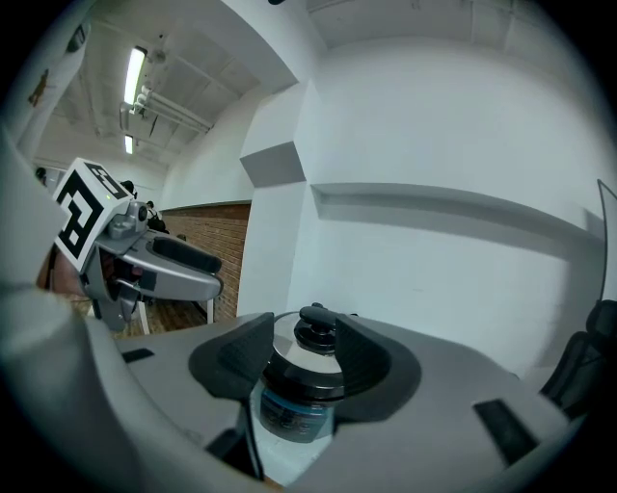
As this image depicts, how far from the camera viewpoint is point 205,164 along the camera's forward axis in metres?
1.502

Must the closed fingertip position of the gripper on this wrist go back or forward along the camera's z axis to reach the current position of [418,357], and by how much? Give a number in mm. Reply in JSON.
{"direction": "back", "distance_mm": 67}

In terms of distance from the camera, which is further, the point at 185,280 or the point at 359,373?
the point at 185,280

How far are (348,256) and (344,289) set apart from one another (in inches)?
6.91

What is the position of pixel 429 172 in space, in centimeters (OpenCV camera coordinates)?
(48.5, -28.5, 44.9)

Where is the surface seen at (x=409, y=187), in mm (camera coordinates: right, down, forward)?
(424, -238, 518)

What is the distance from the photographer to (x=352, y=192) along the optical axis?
28.22 inches

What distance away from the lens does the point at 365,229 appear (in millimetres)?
716

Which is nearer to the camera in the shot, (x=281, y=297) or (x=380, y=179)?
(x=380, y=179)

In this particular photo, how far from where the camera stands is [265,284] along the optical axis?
76.7cm

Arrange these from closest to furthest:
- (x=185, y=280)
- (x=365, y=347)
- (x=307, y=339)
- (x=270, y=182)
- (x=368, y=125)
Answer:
1. (x=365, y=347)
2. (x=185, y=280)
3. (x=307, y=339)
4. (x=368, y=125)
5. (x=270, y=182)

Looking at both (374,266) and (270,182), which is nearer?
(374,266)

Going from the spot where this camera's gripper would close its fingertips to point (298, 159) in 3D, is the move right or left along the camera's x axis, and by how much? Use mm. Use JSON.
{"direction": "left", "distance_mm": 38}

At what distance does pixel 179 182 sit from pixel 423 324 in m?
3.686

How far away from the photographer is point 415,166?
0.478m

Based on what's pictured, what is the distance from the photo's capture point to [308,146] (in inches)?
25.58

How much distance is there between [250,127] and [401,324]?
139.8cm

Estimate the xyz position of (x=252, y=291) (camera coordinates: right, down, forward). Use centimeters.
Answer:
(-33.5, 28.4, 81.8)

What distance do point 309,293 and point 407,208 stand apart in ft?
2.288

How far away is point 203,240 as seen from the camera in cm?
158.5

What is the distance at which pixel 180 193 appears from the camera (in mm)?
1947

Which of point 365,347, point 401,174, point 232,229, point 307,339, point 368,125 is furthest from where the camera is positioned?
point 232,229

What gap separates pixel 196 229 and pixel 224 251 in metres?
0.879

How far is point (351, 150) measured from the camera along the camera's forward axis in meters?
0.614

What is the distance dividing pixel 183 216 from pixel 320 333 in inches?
117.27

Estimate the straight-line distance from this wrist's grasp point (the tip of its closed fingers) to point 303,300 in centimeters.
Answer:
76.0

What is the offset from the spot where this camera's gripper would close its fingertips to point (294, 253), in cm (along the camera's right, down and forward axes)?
(-5.8, -0.6, 58.4)
